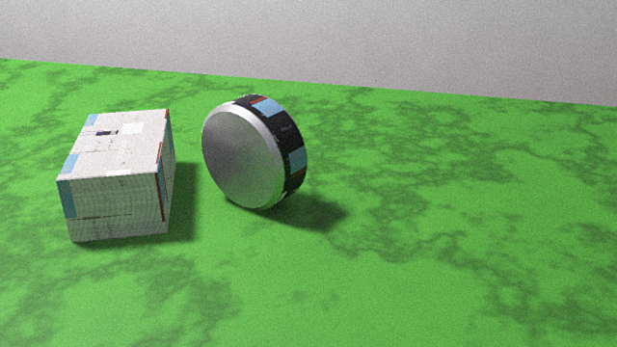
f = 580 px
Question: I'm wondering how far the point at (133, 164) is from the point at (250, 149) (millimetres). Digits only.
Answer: 83

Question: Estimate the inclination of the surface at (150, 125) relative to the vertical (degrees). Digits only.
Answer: 90

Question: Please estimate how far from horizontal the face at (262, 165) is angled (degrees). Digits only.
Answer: 90

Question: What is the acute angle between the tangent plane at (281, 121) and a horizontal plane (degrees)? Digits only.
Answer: 42

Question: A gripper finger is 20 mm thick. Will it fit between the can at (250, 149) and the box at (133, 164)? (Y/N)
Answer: Y

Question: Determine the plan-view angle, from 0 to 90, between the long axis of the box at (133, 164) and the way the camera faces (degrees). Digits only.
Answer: 8

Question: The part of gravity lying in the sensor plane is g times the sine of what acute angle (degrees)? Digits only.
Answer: 63

